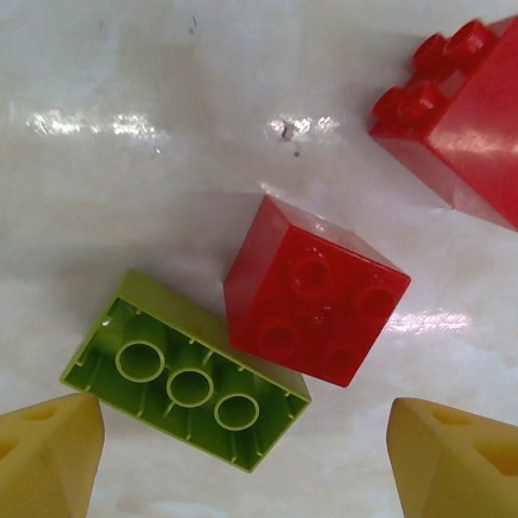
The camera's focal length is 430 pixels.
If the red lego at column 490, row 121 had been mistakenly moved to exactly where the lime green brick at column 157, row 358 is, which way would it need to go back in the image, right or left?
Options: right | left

right

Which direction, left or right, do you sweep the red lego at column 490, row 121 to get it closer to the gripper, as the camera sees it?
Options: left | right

left

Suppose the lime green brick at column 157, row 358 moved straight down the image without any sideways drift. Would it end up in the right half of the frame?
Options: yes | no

no

